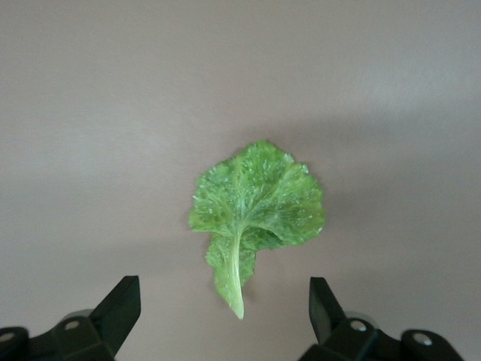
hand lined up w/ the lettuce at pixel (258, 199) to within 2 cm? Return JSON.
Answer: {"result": false}
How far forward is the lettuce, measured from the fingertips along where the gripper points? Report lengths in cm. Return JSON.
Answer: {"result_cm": 12.0}
